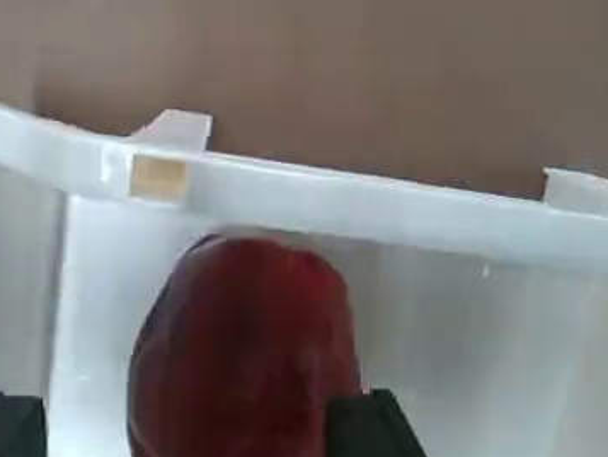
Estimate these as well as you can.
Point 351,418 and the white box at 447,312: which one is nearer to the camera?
point 351,418
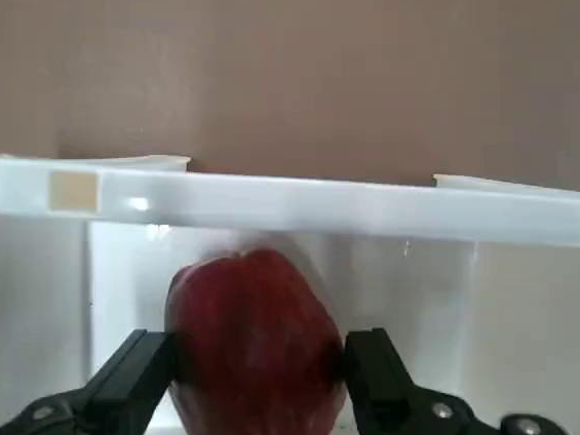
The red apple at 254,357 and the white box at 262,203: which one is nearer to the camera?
the white box
